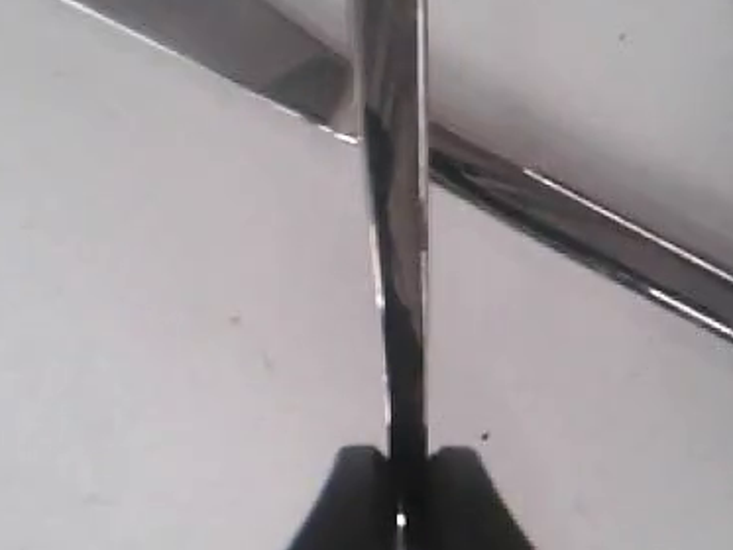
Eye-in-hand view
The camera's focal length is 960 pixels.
[INFO] pixel (561, 24) range from camera: 15.4 cm
[INFO] pixel (327, 458) z distance from camera: 16.4 cm
[INFO] pixel (716, 59) depth estimate: 15.4 cm
[INFO] pixel (221, 281) range from camera: 16.1 cm
[INFO] point-to-point distance pixel (561, 24)–pixel (716, 59): 2.6 cm
[INFO] distance camera to pixel (358, 307): 16.1 cm
